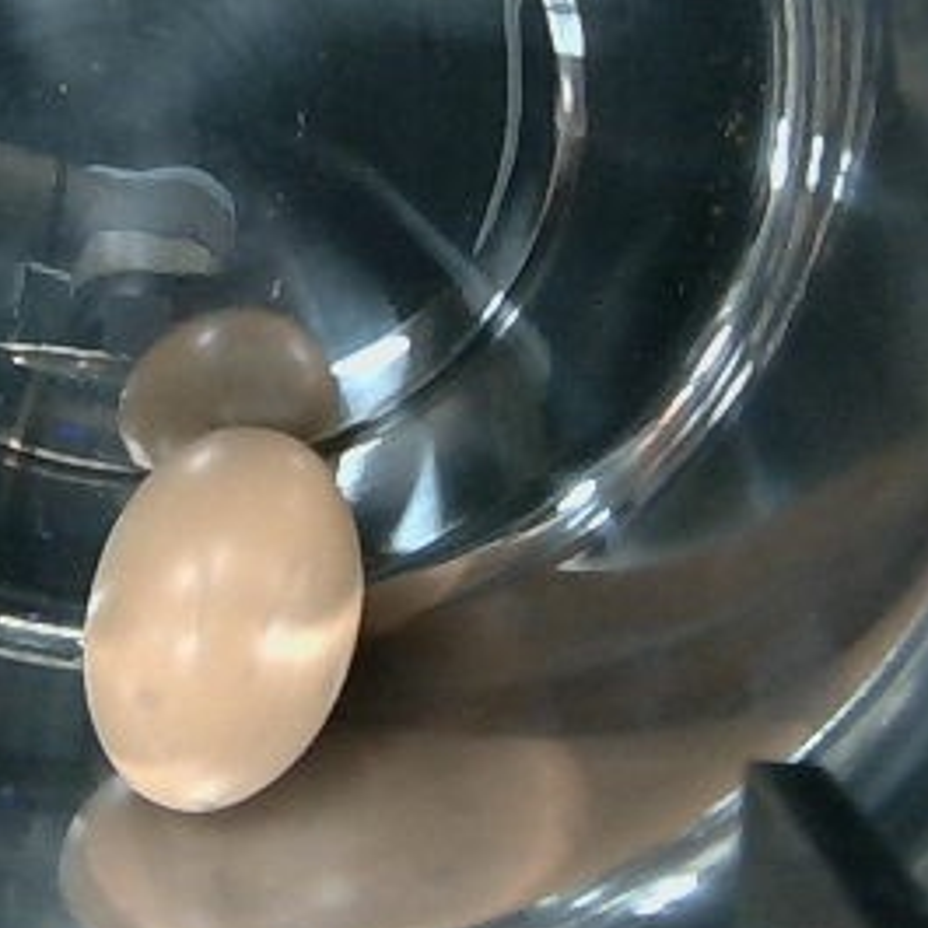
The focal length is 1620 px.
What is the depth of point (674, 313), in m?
0.26
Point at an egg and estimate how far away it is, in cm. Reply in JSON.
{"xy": [229, 579], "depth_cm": 24.7}
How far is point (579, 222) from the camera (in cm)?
27.6
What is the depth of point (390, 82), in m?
0.28
